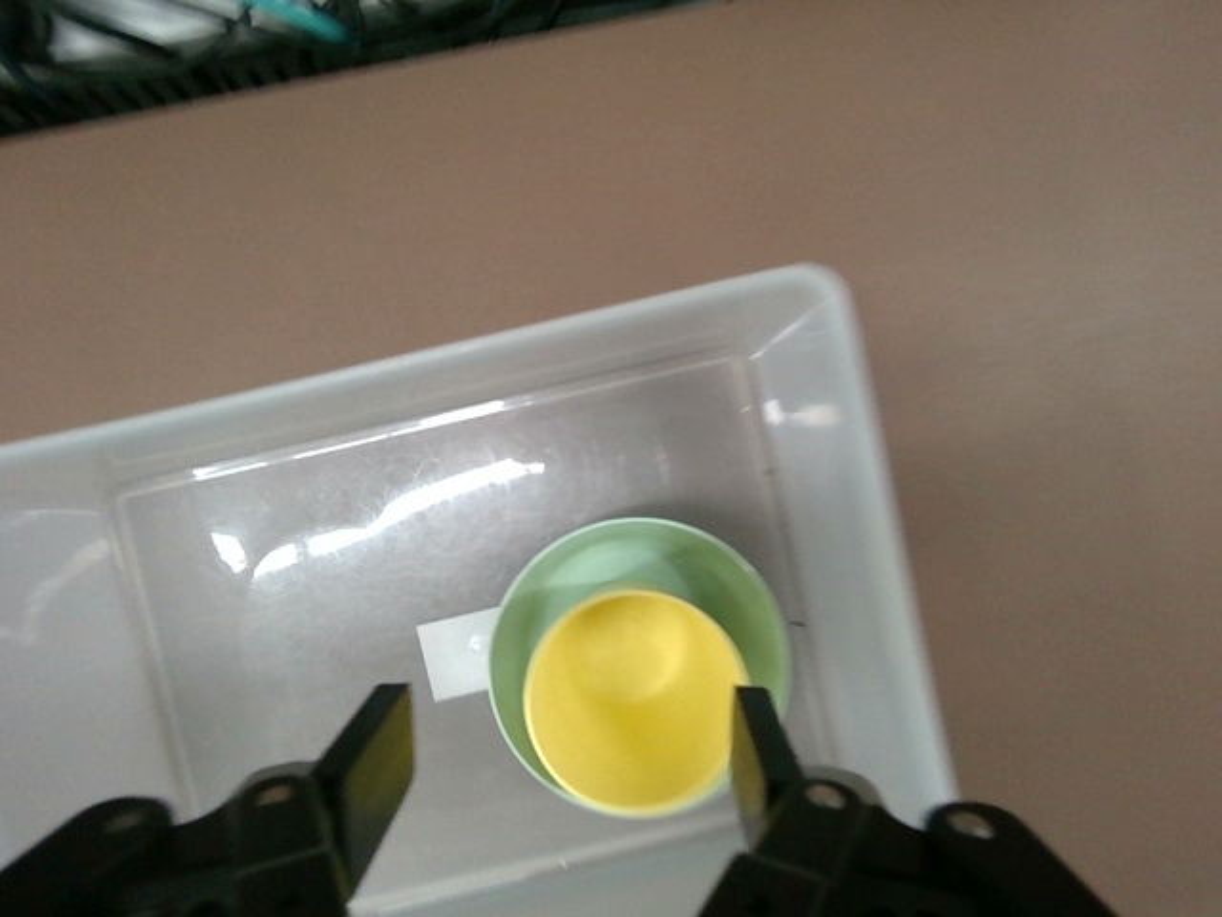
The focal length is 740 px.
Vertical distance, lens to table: 0.334 m
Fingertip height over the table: 0.170 m
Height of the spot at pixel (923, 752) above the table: 0.090 m
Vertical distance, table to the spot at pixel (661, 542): 0.035 m
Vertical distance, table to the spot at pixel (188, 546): 0.000 m
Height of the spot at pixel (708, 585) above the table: 0.037 m
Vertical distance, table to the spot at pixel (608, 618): 0.042 m
